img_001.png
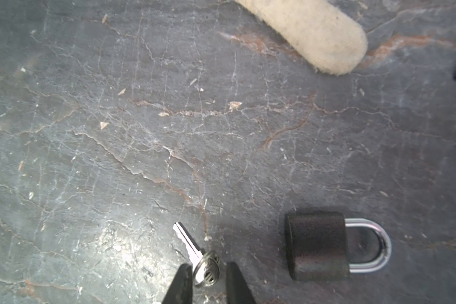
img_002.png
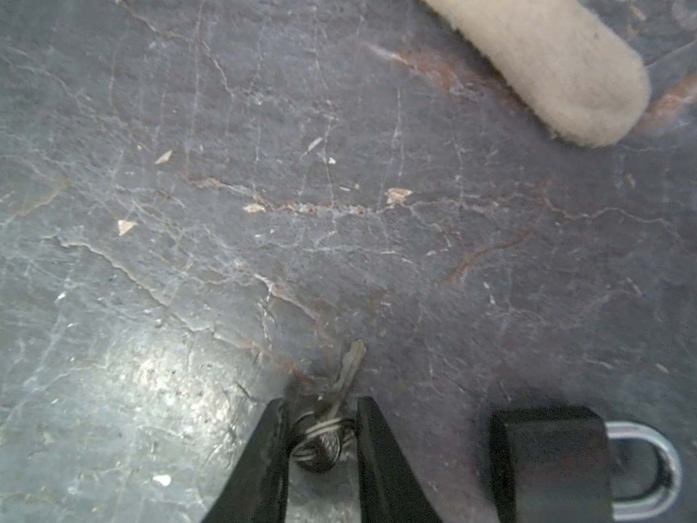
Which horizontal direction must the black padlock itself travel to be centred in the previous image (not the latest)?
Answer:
left
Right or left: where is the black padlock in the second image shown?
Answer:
right
